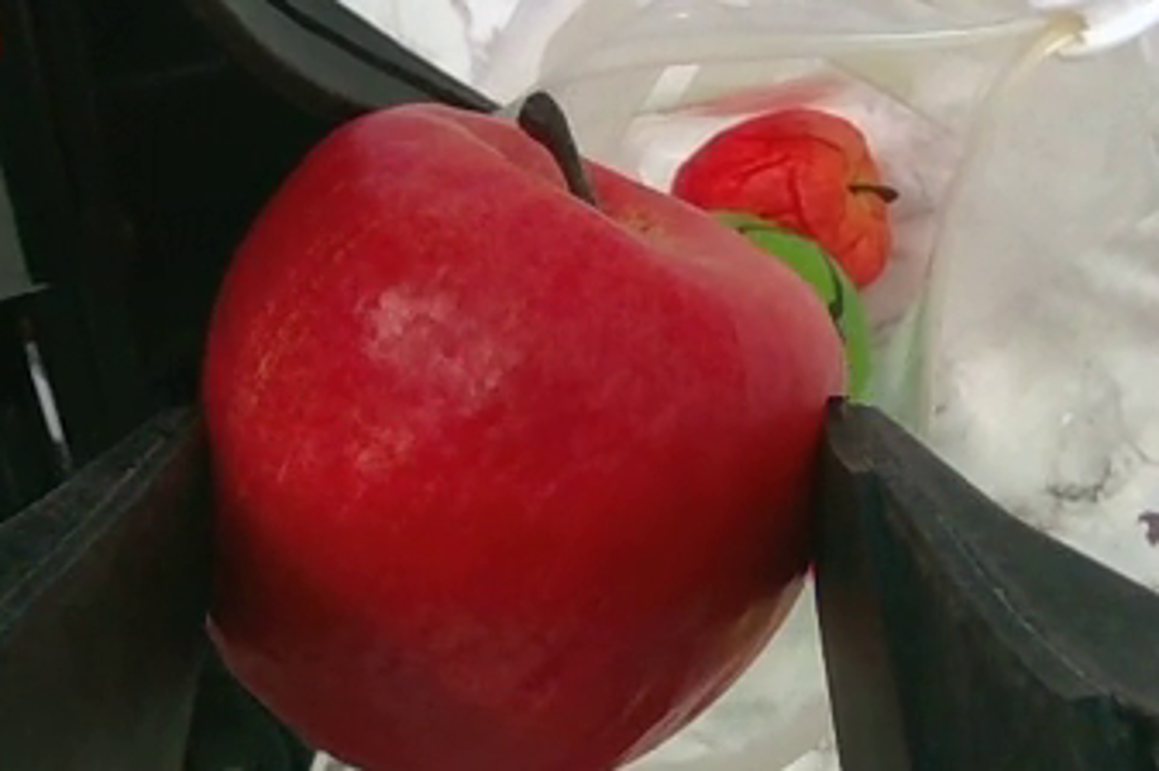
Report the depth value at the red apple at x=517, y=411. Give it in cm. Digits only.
11.9
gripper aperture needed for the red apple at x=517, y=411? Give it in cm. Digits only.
6.2
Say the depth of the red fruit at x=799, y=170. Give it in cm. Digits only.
39.1
